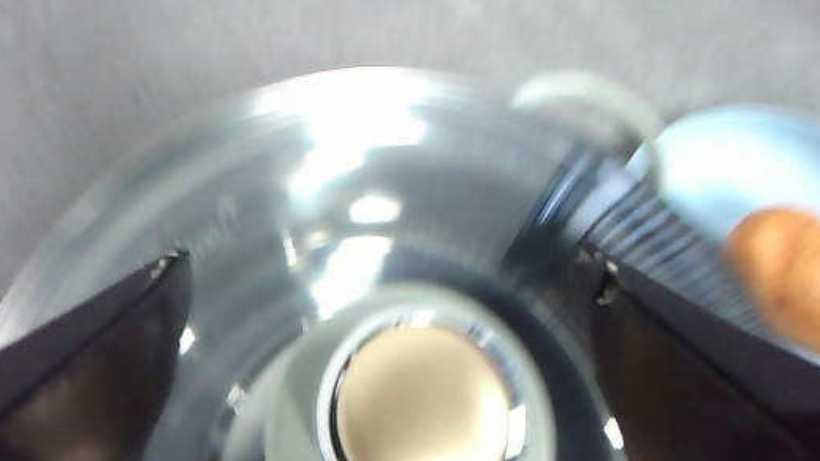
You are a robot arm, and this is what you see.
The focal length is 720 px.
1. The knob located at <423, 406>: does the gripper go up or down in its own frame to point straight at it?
Down.
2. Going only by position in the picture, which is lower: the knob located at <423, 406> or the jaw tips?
The knob located at <423, 406>.
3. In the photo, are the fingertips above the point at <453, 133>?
No.
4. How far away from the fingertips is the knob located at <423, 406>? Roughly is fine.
5 cm.
